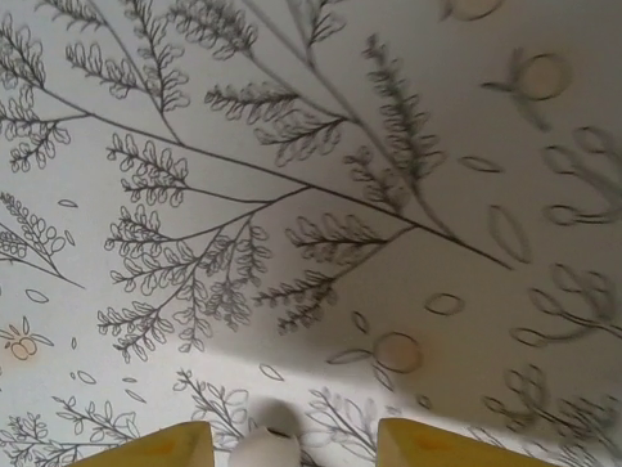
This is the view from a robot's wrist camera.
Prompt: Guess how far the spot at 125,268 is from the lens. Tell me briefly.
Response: It's roughly 4.3 inches from the lens.

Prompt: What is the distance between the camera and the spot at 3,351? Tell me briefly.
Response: I'd estimate 5.0 inches.

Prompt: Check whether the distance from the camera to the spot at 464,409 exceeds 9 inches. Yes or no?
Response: No.

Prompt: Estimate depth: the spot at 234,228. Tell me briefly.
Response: Somewhere near 4.0 inches.

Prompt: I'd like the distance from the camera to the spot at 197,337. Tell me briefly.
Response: The spot at 197,337 sits about 4.3 inches away.

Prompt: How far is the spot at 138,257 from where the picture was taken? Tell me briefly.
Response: Estimated at 4.3 inches.

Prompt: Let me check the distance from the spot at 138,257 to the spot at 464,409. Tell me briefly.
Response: That's roughly 3.0 inches.

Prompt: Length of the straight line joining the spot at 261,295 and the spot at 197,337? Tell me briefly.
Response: I get 0.8 inches.

